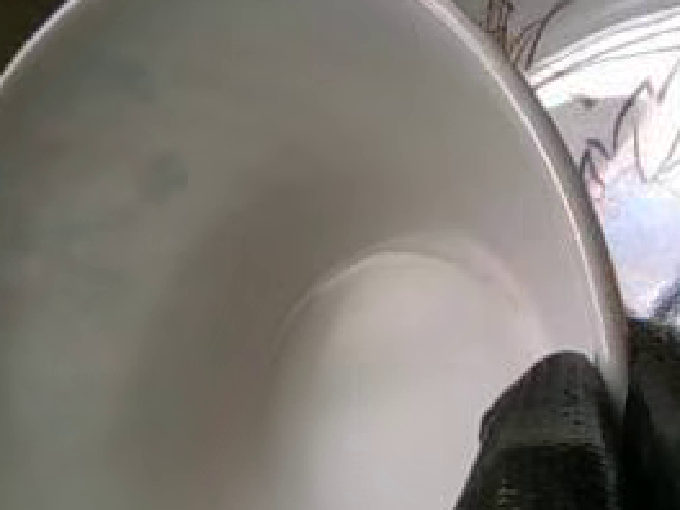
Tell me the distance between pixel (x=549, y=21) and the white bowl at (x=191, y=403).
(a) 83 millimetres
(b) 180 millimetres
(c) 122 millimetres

a

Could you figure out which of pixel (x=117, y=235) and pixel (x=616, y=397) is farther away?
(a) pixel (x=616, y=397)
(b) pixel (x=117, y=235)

b

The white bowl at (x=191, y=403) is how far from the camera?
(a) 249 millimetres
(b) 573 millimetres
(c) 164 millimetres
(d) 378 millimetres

c

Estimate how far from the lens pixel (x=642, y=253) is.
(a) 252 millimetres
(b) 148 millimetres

b

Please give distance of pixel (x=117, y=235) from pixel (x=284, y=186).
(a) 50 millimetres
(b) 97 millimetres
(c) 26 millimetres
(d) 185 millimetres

c

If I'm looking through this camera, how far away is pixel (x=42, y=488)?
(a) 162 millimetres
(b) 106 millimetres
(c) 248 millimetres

a

